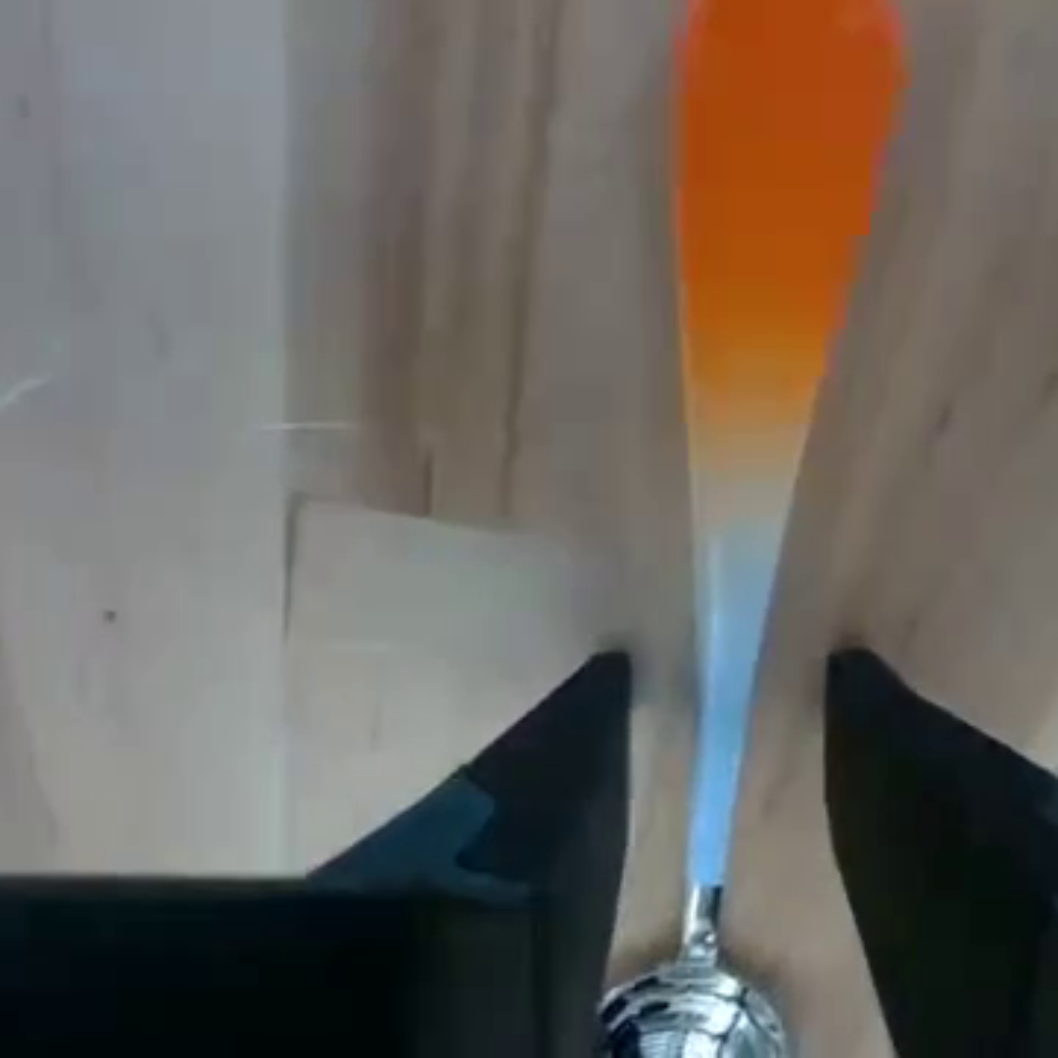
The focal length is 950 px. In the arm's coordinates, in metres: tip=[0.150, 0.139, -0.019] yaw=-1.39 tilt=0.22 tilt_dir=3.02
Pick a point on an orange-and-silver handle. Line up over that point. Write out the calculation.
Orange-and-silver handle: at (745, 383)
Spot straight below the gripper: (731, 707)
Offset right in the picture ≈ 0.000 m
Offset up in the picture ≈ 0.044 m
Picture right, in the arm's axes = (cos(yaw), sin(yaw)) = (cos(-1.39), sin(-1.39)) = (0.180, -0.984)
Picture up, in the arm's axes = (-sin(yaw), cos(yaw)) = (0.984, 0.180)
Move = offset right × picture right + offset up × picture up = 0.000 × (0.180, -0.984) + 0.044 × (0.984, 0.180) = (0.043, 0.008) m
New position = tip + move = (0.150, 0.139) + (0.043, 0.008) = (0.193, 0.147) m
Length of the move = √(0.043² + 0.008²) = 0.044 m
Lined up before moving (within 0.02 m)? 0.044 ≥ 0.02, so no
